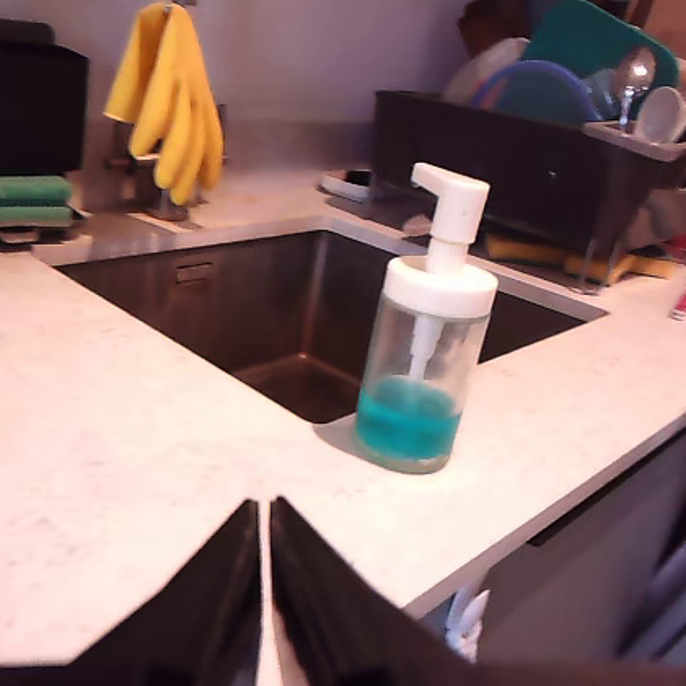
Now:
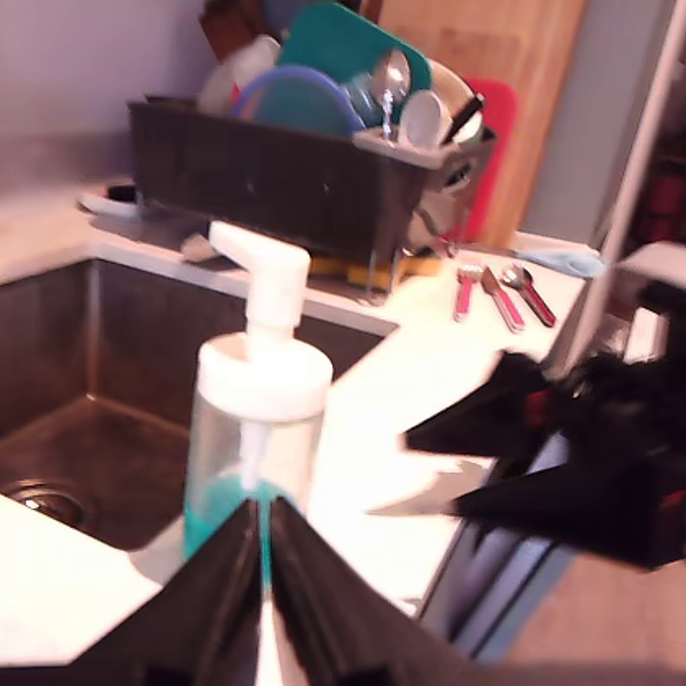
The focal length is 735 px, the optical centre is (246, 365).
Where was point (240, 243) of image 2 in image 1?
[434, 174]
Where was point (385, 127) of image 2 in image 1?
[621, 120]
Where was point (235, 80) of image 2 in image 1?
[480, 73]
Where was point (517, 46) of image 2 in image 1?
out of view
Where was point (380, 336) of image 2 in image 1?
[584, 320]
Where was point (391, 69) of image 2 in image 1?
[636, 65]
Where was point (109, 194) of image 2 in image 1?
[347, 177]
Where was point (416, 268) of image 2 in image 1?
[643, 268]
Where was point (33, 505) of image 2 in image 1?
hidden
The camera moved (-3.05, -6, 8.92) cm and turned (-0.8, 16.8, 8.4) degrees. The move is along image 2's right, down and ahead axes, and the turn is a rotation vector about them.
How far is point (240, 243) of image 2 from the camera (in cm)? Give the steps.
Same point in image 1: (434, 174)
Lens distortion: small
Corrected for the turn = (434, 174) rotated by (0.8, -16.8, -8.4) degrees = (186, 159)
Parallax in y = 159 - 243 = -84 px
Pixels from centre = 159 - 365 = -206 px
Depth = (focal length * move down - pixels from centre * move ahead) / parallax = (735 * (-6) - (-206) * 8.92) / (-84) = (-4410 - (-1837.52)) / (-84) = -2572.48 / (-84) = 30.6 cm
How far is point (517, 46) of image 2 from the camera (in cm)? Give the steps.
Same point in image 1: out of view, so can't triangulate
Depth ~ 100.7 cm
